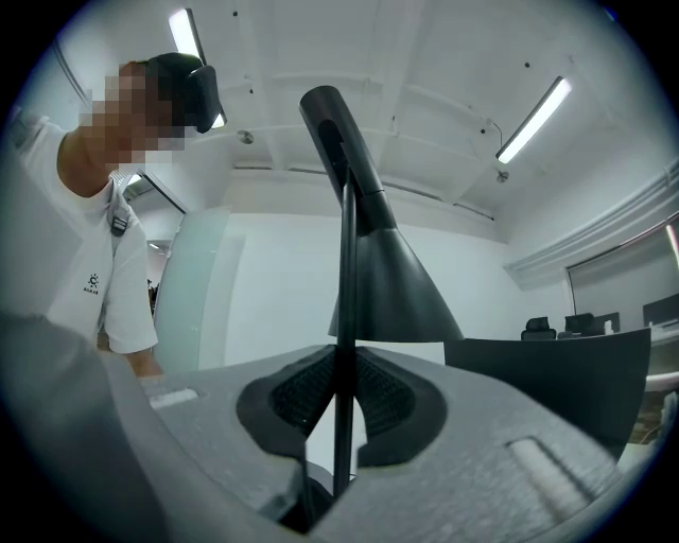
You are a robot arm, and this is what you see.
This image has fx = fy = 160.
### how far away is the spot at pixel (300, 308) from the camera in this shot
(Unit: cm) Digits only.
166.0

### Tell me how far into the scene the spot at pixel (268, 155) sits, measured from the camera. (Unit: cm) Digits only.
232.3

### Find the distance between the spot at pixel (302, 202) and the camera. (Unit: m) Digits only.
2.346

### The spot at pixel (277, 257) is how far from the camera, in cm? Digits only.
181.7

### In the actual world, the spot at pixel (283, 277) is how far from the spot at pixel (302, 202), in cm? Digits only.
128.3

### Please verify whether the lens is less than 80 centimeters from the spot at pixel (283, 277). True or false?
false

